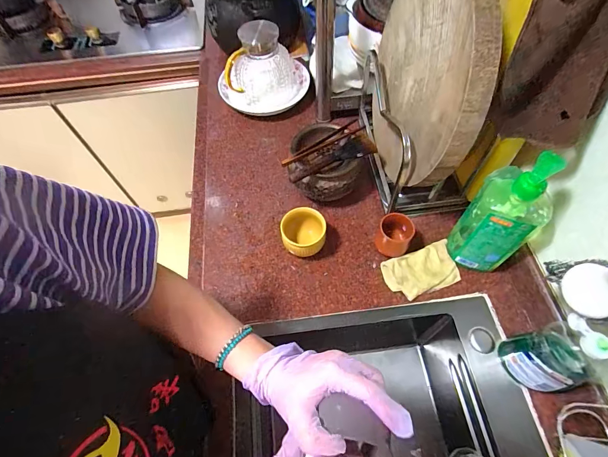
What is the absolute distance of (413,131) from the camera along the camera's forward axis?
553 millimetres

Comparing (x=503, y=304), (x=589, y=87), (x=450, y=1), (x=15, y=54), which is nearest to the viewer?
(x=589, y=87)

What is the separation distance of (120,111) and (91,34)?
209 millimetres

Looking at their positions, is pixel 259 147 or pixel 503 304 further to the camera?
pixel 259 147

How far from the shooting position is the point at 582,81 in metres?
0.366

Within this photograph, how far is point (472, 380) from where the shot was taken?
1.797 feet

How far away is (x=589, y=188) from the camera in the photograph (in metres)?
0.436

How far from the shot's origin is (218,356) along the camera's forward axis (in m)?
0.343

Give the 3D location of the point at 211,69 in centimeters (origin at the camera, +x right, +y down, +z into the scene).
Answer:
(-25.9, -44.6, 94.1)

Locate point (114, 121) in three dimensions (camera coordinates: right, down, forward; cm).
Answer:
(-61.1, -34.2, 107.5)

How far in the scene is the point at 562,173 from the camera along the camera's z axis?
466mm

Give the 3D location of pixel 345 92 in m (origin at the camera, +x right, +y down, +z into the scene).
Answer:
(0.093, -0.302, 0.744)

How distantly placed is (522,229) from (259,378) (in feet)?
1.336

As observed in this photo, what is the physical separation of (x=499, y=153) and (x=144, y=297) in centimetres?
53.6

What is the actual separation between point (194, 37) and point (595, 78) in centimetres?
93.2

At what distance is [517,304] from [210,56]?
3.090ft

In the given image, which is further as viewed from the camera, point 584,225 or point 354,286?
point 354,286

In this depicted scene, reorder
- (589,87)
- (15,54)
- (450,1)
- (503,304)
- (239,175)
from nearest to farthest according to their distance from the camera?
(589,87)
(450,1)
(503,304)
(239,175)
(15,54)

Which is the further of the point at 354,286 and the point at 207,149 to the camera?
the point at 207,149

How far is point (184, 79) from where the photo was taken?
96.8 cm

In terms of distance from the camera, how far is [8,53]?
1.033m

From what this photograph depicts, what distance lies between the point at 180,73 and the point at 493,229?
0.888 meters

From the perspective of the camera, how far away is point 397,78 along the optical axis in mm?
590
